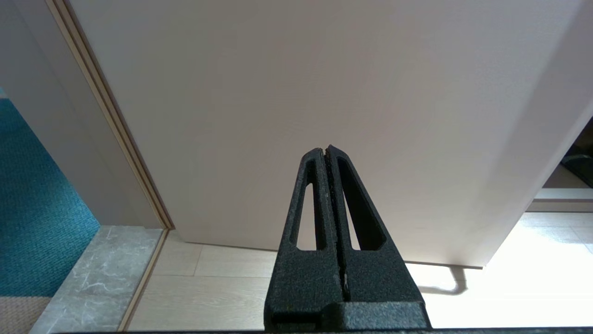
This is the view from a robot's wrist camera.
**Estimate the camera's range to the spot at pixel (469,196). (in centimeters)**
70.7 cm

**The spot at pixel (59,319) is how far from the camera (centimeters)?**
79.3 cm

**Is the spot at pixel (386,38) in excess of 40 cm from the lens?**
yes

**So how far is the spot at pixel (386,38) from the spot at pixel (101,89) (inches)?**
23.3 in

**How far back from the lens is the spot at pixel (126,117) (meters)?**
0.680 m

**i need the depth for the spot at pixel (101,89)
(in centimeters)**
64.7 cm

